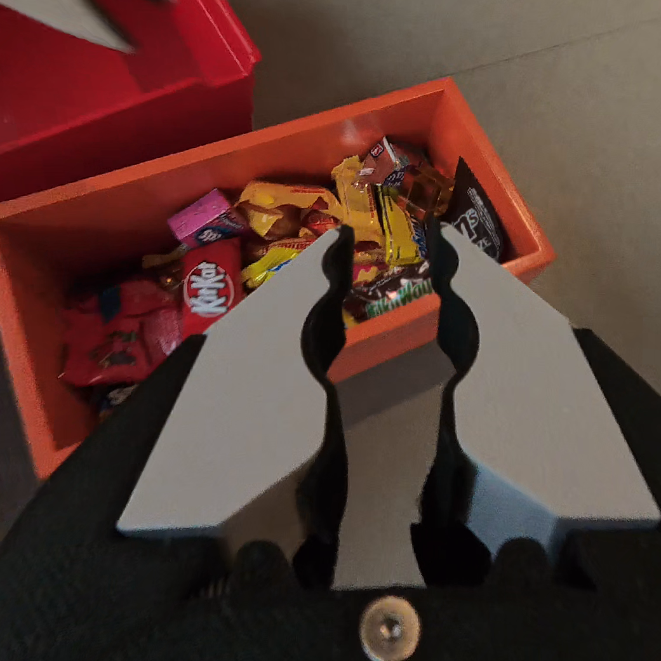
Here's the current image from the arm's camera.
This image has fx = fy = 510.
Q: Of the two, the spot at pixel column 230, row 110 and the spot at pixel column 625, row 479, which is closest to the camera? Reply in plain English.
A: Looking at the spot at pixel column 230, row 110 and the spot at pixel column 625, row 479, the camera sits closer to the spot at pixel column 625, row 479.
Q: Quick one: depth of the spot at pixel column 91, row 127 (centimeters)? Reply in plain English.
A: The camera is separated from the spot at pixel column 91, row 127 by 26.7 centimetres.
Q: Based on this photo, what's the distance between the spot at pixel column 578, row 4 and the spot at pixel column 625, row 479 (centimeters)? Reply in plain English.
A: Measured in 3D, the distance from the spot at pixel column 578, row 4 to the spot at pixel column 625, row 479 is 53.0 centimetres.
